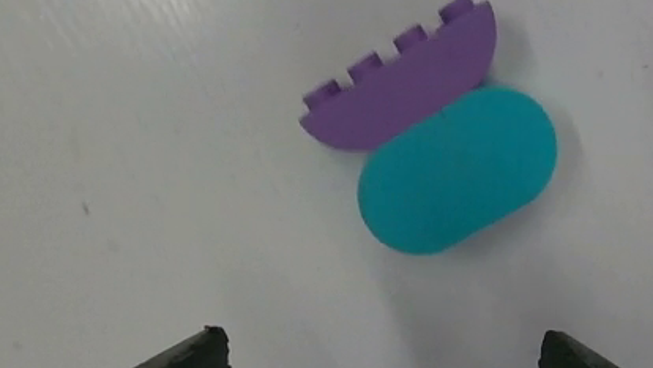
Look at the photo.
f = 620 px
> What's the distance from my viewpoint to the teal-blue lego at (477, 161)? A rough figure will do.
Approximately 7 in
